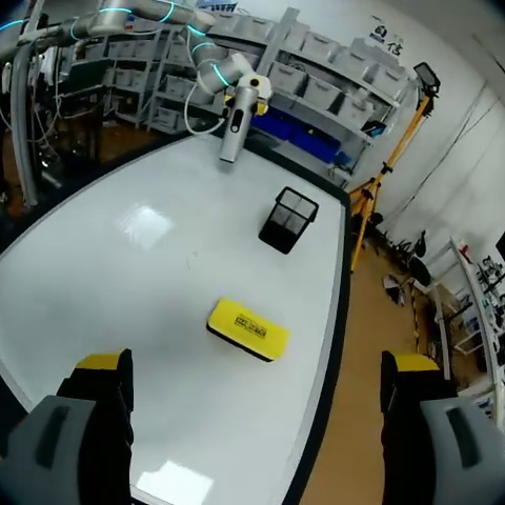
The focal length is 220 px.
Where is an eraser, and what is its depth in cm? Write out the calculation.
Location: (245, 326)
Edge pixels: (213, 310), (286, 350)
Apparent span = sqrt((286 - 213)^2 + (350 - 310)^2) = 83 px
Real span: about 11.5 cm
Depth = focal length * real span / apparent span = 220 * 11.5 / 83 = 30.5 cm
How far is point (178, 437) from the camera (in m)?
0.184
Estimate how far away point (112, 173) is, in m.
0.419
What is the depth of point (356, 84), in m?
1.410
